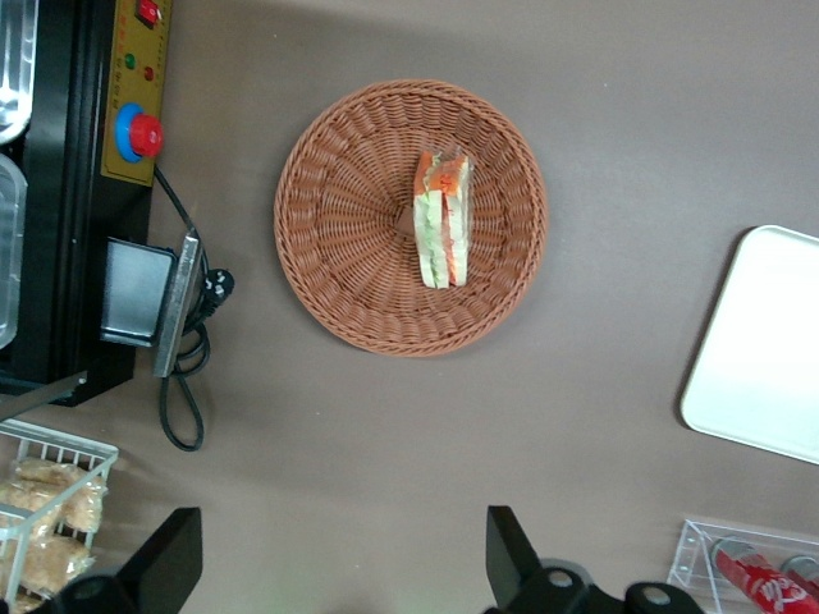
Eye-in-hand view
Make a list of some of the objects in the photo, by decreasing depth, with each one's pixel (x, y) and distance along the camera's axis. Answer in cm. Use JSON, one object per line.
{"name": "clear plastic bin", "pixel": [692, 571], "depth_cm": 64.5}
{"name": "white tray", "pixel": [754, 380], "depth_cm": 61.4}
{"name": "white wire basket", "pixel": [31, 440], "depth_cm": 58.3}
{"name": "packaged bread", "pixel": [51, 562], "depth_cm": 57.6}
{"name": "packaged bread", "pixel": [82, 512], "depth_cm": 56.9}
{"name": "round wicker basket", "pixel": [344, 187], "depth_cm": 56.4}
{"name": "packaged bread", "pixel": [22, 494], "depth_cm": 55.3}
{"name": "red soda can", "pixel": [773, 592], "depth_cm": 55.1}
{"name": "wrapped sandwich", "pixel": [442, 209], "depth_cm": 46.7}
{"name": "black machine", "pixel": [88, 143], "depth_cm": 43.8}

